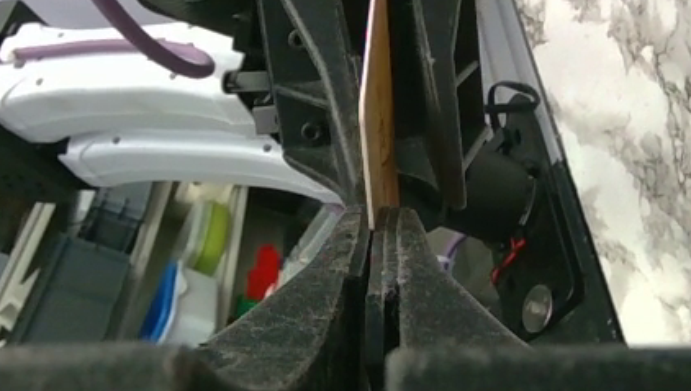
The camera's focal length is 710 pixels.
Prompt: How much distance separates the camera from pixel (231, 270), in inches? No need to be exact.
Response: Roughly 97 in.

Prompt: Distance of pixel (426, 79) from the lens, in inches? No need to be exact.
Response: Roughly 7 in.

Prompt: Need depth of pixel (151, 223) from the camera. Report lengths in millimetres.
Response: Roughly 2421 mm.

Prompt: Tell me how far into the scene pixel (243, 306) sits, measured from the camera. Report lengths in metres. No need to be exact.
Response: Roughly 2.44 m.

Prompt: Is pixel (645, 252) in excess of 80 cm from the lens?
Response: Nope.

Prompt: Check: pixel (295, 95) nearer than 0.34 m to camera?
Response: Yep.

